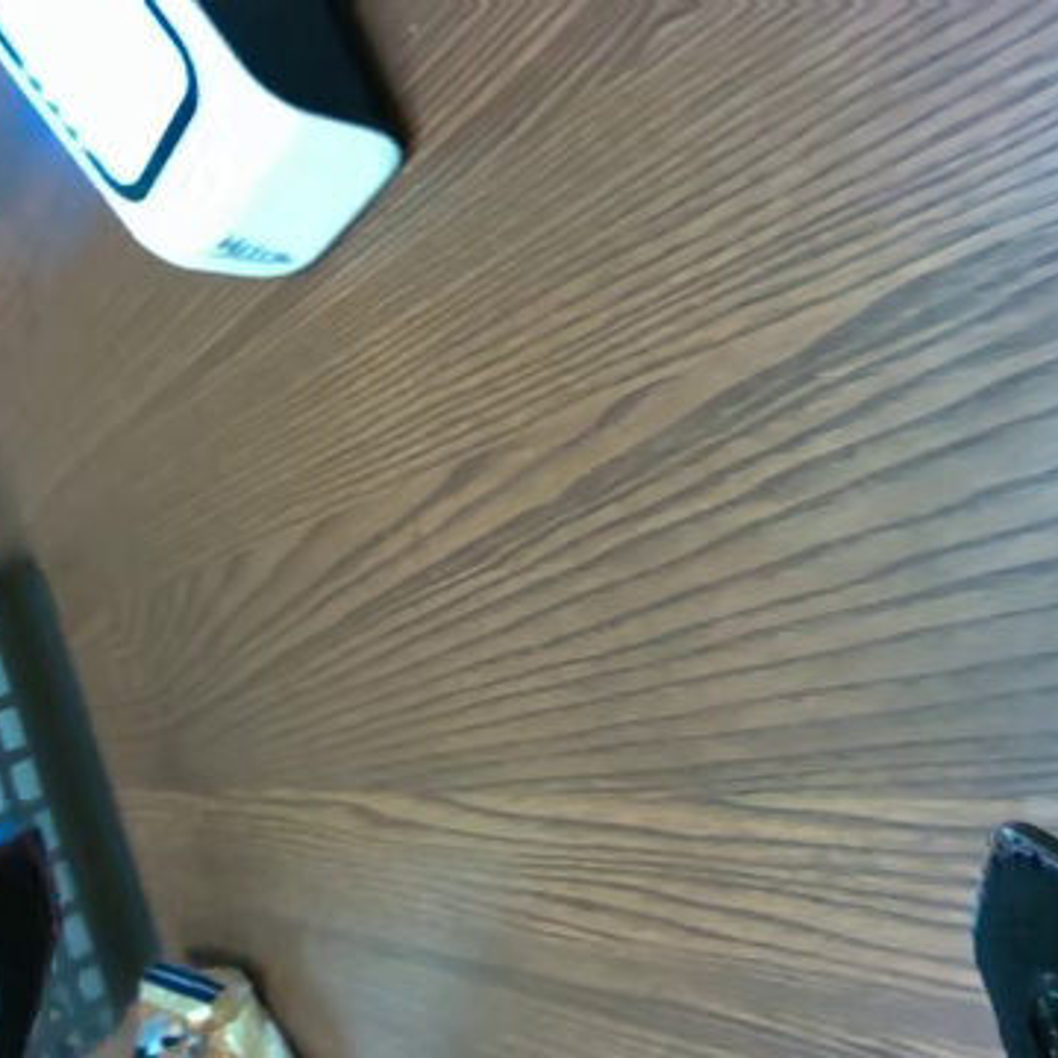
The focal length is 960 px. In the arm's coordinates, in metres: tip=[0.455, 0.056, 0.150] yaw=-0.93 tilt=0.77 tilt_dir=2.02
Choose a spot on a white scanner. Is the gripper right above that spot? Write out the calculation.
White scanner: pixel (183, 121)
Where the gripper would land: (1020, 533)
Gap right in the image ≈ -0.229 m
Gap up in the image ≈ 0.093 m
Image right, in the arm's axes = (cos(yaw), sin(yaw)) = (cos(-0.93), sin(-0.93)) = (0.598, -0.802)
Image up, in the arm's axes = (-sin(yaw), cos(yaw)) = (0.802, 0.598)
Move = gap right × image right + gap up × image up = -0.229 × (0.598, -0.802) + 0.093 × (0.802, 0.598) = (-0.062, 0.239) m
Goal = tip + move = (0.455, 0.056) + (-0.062, 0.239) = (0.393, 0.295) m
Length of the move = √((-0.062)² + 0.239²) = 0.247 m
Lined up (within 0.02 m)? 0.247 ≥ 0.02, so no
